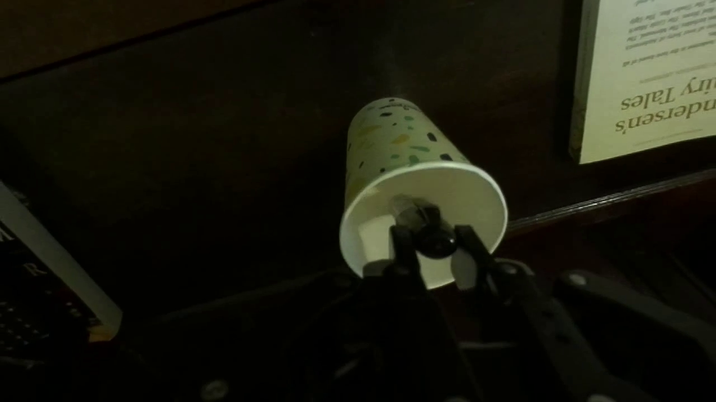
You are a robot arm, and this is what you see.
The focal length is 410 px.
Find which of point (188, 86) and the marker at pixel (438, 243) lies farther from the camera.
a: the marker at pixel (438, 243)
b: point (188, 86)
b
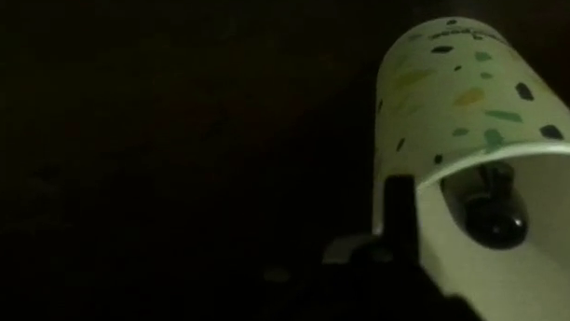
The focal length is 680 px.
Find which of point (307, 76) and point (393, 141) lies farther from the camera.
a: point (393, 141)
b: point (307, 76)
b
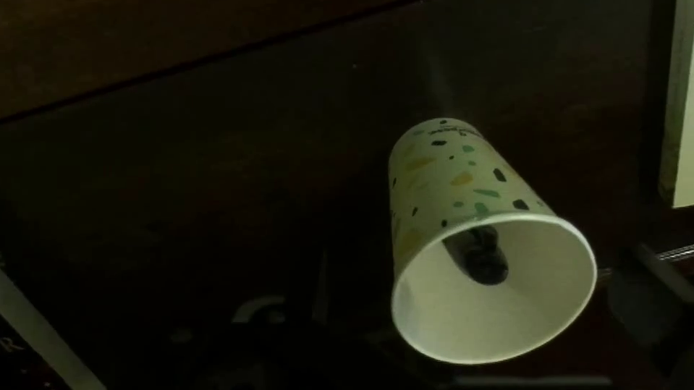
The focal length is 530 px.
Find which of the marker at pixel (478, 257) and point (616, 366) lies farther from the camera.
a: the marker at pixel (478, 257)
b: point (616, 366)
b
